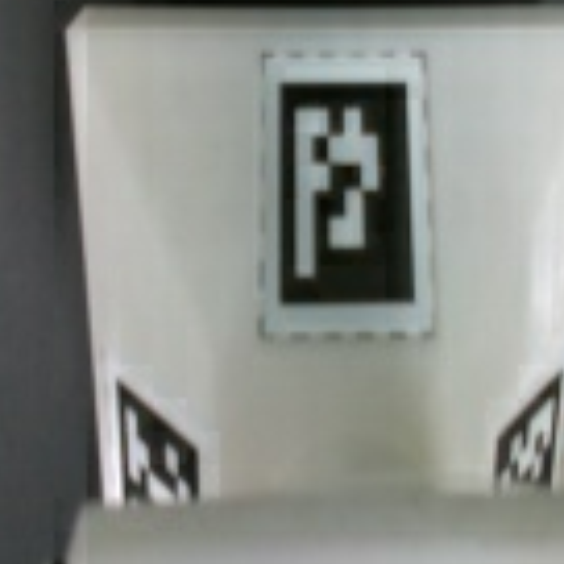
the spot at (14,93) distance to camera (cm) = 12.4
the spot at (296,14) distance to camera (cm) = 11.2
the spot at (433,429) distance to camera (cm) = 10.7
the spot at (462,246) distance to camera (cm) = 10.8
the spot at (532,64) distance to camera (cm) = 10.9
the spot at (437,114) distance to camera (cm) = 10.8
